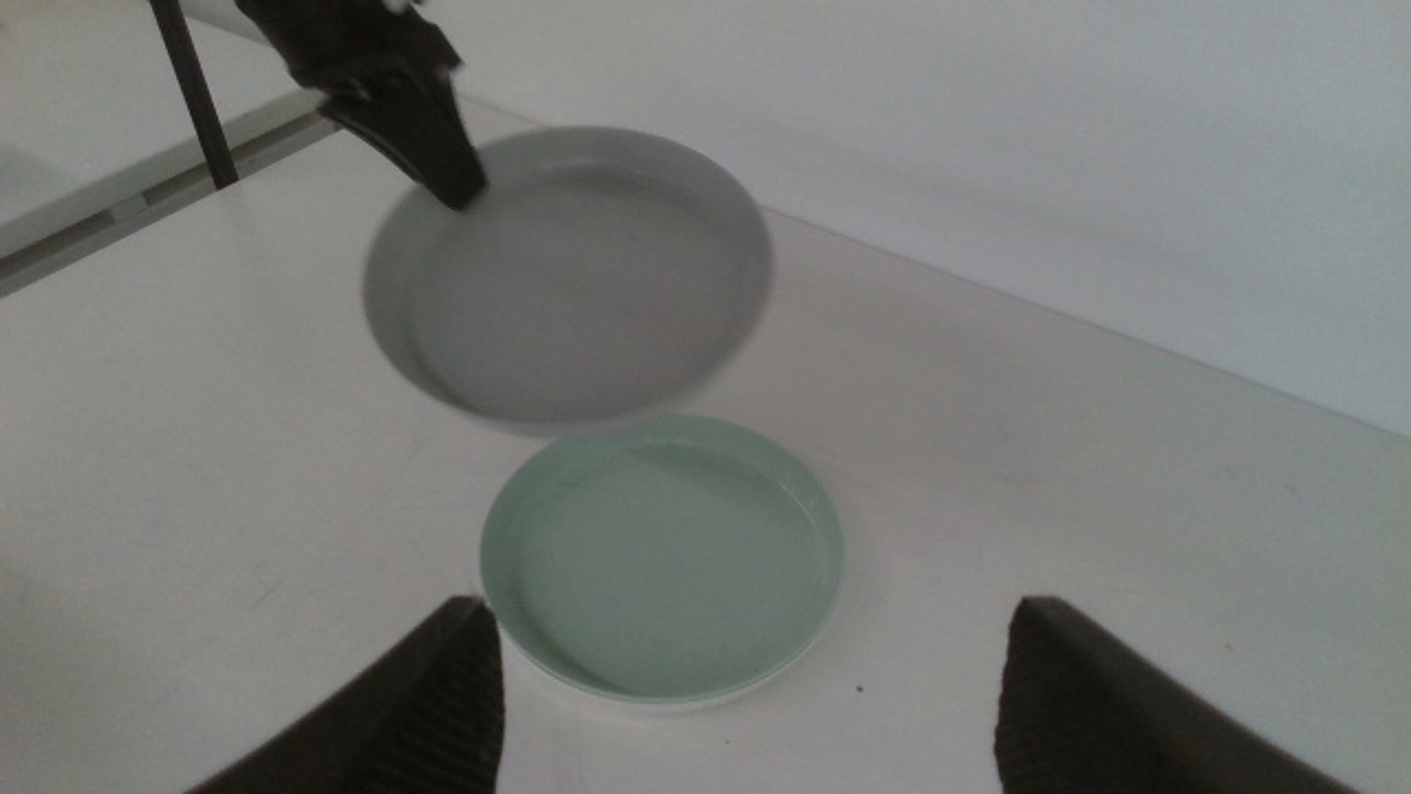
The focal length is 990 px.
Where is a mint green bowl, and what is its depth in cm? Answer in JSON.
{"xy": [664, 539], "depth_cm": 53.1}
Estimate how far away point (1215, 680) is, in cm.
47.4
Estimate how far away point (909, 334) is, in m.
0.669
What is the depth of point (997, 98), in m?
0.629
